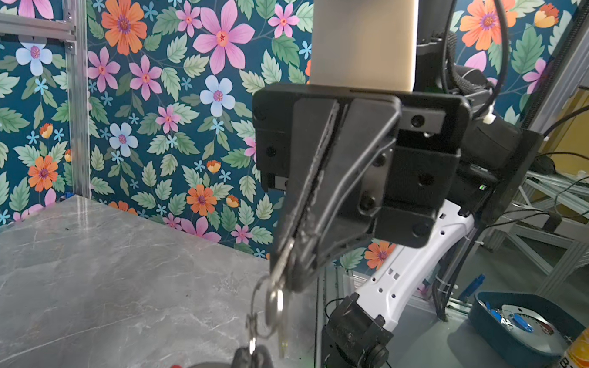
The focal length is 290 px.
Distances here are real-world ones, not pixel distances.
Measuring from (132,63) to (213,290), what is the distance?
1.795 feet

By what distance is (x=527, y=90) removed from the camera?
2.092ft

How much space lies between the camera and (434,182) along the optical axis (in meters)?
0.148

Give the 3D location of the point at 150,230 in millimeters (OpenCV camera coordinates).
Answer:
(-375, 112, 707)

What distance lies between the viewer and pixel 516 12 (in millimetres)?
597

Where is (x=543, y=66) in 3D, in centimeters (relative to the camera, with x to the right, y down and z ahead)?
(45.4, -20.2, 62.3)

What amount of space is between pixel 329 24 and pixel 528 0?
64.7cm

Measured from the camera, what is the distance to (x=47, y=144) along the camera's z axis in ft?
2.166

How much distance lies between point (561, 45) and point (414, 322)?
22.39 inches

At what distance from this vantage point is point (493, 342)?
2.240ft

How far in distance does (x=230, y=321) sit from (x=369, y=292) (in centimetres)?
26.7

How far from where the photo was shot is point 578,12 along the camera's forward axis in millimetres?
591

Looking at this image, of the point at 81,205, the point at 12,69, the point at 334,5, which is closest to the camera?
the point at 334,5

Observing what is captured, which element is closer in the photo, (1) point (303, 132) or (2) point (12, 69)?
(1) point (303, 132)

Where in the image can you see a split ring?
[277, 308]

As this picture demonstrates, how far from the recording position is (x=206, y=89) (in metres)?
0.691

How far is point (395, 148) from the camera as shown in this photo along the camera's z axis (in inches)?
5.70
